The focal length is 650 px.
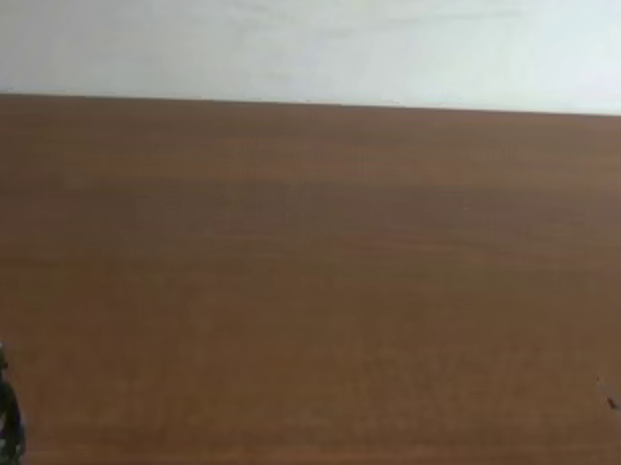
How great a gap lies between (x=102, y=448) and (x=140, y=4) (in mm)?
417

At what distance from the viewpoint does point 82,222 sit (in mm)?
441

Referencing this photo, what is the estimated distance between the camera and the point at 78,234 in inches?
16.94

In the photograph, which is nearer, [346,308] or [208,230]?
[346,308]

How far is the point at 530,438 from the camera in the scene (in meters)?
0.30

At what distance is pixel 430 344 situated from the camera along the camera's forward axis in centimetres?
34.9

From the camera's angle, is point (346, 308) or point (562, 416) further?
point (346, 308)

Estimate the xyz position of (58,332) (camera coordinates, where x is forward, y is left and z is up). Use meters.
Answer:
(0.354, 0.133, -0.052)

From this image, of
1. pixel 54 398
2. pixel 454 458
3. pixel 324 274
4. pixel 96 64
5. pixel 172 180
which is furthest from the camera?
pixel 96 64

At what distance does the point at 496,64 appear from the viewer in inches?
23.35

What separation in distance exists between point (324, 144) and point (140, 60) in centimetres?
20.3

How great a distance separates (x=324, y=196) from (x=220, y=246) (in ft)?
0.30

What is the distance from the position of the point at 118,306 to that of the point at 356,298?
0.13m

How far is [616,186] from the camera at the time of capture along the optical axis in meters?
0.49

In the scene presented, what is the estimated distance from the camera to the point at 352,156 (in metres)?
0.53

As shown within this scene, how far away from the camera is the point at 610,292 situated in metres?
0.39

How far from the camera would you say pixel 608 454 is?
0.961ft

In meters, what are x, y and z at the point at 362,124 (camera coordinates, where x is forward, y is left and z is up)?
(0.579, -0.047, 0.098)

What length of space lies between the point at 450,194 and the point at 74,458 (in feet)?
1.01

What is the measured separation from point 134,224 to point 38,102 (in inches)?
9.53

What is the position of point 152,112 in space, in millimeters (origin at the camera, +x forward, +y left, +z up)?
(589, 142, 109)

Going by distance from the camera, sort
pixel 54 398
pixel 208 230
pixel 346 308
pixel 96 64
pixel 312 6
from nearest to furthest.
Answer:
pixel 54 398 → pixel 346 308 → pixel 208 230 → pixel 312 6 → pixel 96 64
